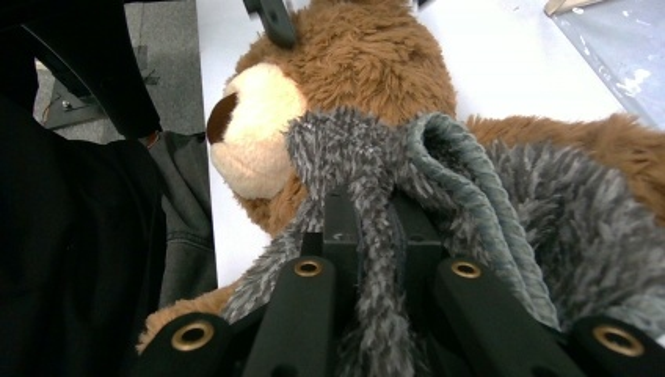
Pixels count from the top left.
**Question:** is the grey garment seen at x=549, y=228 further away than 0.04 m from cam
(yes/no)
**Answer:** yes

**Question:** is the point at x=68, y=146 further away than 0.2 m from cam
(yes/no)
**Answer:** yes

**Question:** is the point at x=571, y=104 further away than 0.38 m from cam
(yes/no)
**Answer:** no

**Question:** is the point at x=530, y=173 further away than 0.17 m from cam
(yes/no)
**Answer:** no

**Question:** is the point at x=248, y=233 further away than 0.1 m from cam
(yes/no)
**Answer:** yes

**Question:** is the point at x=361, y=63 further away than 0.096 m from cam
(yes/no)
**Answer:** yes

